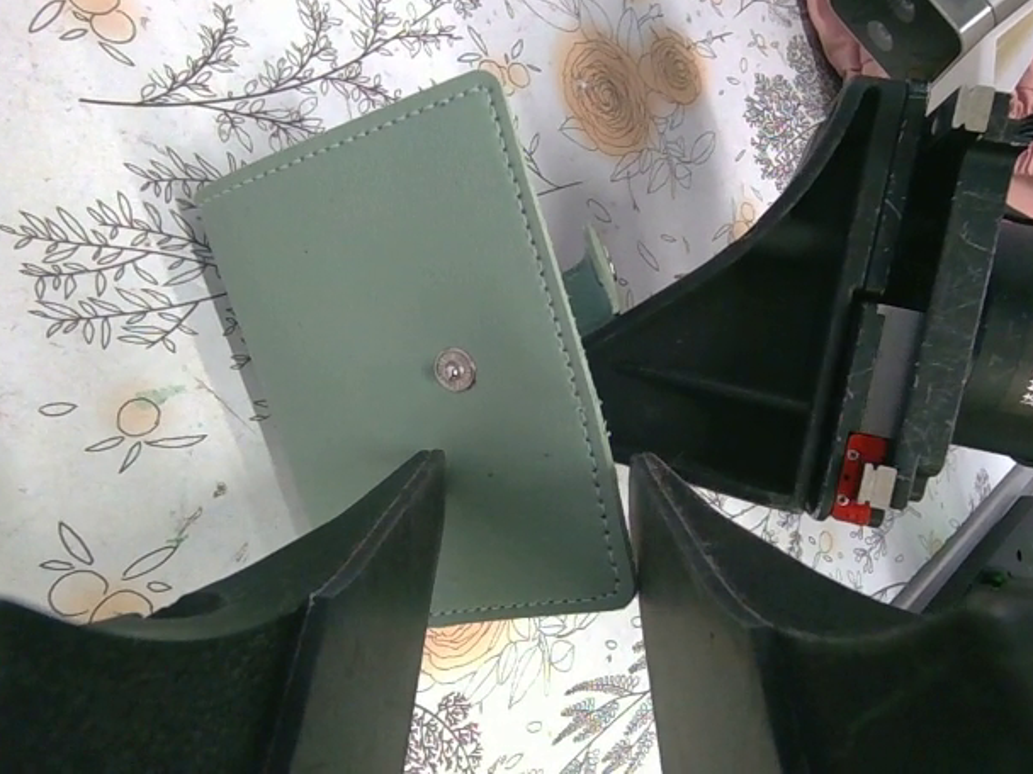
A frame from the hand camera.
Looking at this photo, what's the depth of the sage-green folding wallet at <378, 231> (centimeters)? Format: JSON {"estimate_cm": 14.4}
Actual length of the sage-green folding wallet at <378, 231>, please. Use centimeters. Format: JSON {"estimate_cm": 10.4}
